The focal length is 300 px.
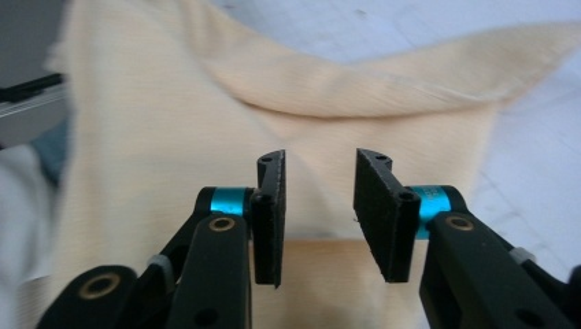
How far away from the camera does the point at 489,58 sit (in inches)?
8.57

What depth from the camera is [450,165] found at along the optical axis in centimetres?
18.6

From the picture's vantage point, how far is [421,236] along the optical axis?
76mm

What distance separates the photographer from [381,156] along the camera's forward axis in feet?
0.34

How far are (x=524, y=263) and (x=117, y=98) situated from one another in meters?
0.22

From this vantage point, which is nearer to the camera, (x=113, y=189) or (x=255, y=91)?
(x=113, y=189)

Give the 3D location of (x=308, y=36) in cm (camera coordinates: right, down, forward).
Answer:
(1.7, -11.6, 27.1)

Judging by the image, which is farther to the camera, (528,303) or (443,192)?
(443,192)

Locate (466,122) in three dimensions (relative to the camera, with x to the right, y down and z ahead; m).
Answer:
(0.119, -0.028, 0.200)

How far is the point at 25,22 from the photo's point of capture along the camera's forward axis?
1.52 meters

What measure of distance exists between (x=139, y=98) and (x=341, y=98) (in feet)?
0.44

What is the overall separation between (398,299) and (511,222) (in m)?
0.08

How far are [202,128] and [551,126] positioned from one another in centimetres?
22.7

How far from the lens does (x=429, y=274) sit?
0.232ft

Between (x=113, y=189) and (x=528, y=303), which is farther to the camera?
(x=113, y=189)

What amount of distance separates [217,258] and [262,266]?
25 millimetres

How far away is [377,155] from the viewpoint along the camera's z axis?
0.344 feet

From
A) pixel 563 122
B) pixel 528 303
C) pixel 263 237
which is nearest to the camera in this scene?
pixel 528 303

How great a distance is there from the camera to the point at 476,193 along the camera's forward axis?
0.574 ft

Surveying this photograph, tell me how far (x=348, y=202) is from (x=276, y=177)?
3.87 inches

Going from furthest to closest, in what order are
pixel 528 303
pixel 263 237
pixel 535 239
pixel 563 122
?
1. pixel 563 122
2. pixel 535 239
3. pixel 263 237
4. pixel 528 303

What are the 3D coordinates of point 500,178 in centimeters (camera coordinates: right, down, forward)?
(12.7, 0.9, 17.8)

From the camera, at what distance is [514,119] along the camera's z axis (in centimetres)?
20.0
